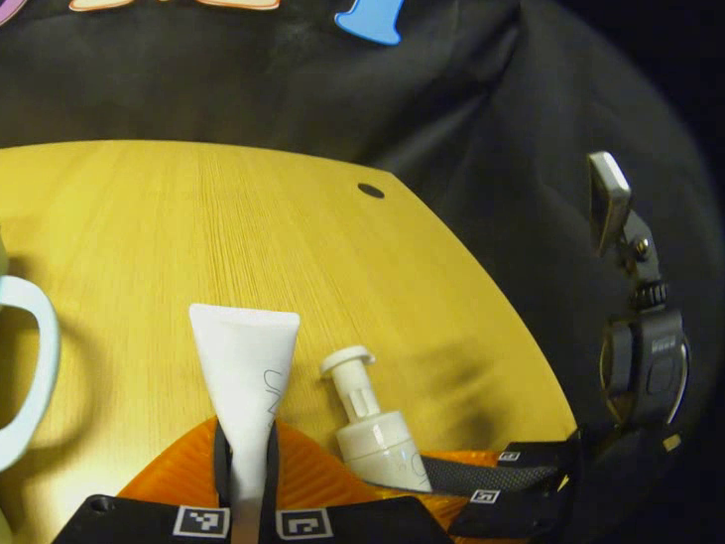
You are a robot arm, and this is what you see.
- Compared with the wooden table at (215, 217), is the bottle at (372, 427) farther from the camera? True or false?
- false
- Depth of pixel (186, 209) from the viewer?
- about 12.2 inches
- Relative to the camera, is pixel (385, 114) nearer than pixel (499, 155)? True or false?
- true
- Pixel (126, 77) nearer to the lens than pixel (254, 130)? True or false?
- true
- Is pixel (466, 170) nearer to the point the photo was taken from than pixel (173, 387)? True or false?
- false
